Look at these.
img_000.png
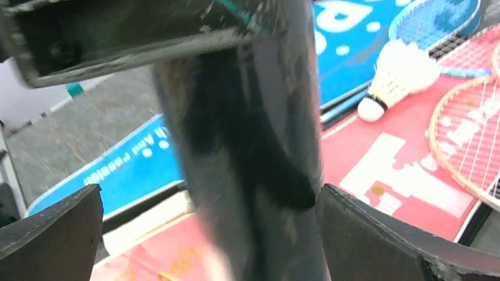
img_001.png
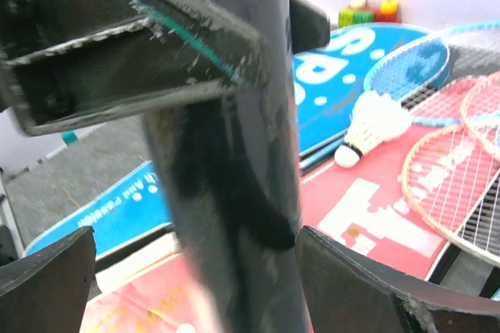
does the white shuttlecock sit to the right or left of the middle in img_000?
right
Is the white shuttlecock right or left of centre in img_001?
right
